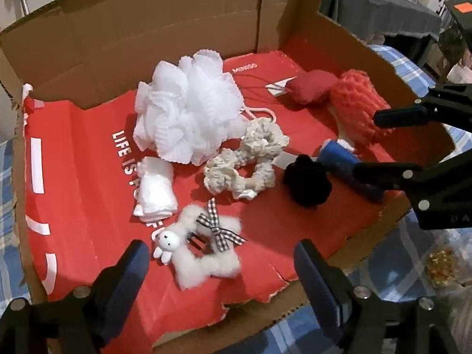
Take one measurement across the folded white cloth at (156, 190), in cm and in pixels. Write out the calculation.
Physical size ≈ 2.9 cm
Edge pixels: (136, 189), (173, 191)
Size in pixels = √((173 − 136)² + (191 − 189)²) = 37 px
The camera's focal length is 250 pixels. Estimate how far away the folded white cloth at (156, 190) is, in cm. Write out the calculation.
Distance from the camera = focal length × physical size ÷ size in pixels = 250 × 2.9 ÷ 37 = 19.6 cm
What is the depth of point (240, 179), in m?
0.18
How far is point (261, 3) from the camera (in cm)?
23.7
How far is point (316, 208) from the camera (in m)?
0.19
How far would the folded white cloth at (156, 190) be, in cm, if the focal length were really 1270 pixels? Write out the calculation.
Distance from the camera = focal length × physical size ÷ size in pixels = 1270 × 2.9 ÷ 37 = 99.5 cm
